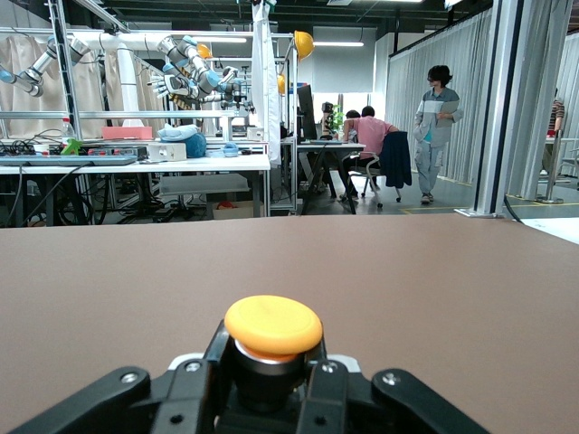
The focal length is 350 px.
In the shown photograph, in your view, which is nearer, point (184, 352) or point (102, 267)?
point (184, 352)

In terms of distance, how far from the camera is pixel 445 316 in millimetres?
296

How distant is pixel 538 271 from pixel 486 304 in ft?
0.390

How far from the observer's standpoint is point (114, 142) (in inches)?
90.81

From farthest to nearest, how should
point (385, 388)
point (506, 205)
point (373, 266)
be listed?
point (506, 205) → point (373, 266) → point (385, 388)

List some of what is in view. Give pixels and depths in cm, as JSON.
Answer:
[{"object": "orange cap", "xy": [272, 325], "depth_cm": 12.4}]

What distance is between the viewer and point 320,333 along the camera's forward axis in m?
0.130

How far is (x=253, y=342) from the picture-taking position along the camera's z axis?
117mm

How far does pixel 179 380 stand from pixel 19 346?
227 millimetres

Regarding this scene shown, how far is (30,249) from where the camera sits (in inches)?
18.08

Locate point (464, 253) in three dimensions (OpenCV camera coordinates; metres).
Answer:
(0.215, 0.041, 0.435)

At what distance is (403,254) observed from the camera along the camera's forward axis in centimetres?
43.3

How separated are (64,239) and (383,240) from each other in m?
0.454

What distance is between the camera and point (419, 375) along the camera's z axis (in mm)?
227

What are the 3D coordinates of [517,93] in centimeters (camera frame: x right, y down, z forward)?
(36.1, -20.5, 55.8)

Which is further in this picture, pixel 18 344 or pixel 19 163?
pixel 19 163

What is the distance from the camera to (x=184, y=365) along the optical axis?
0.120 metres

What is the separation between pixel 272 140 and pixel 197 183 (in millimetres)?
567
